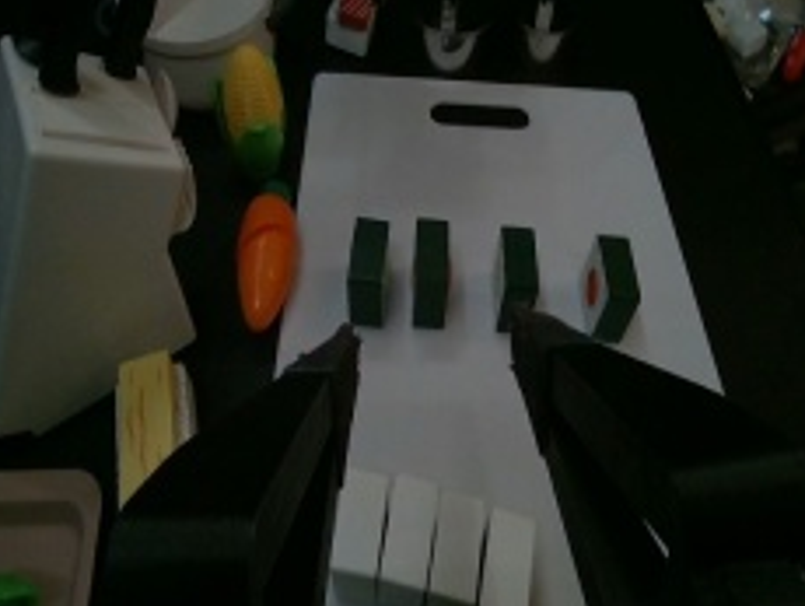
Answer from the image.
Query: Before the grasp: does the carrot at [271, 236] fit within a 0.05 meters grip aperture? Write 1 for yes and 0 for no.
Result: 1
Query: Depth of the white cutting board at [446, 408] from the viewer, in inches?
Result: 12.9
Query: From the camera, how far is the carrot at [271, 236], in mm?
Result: 341
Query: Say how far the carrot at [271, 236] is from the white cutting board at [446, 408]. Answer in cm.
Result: 13.4
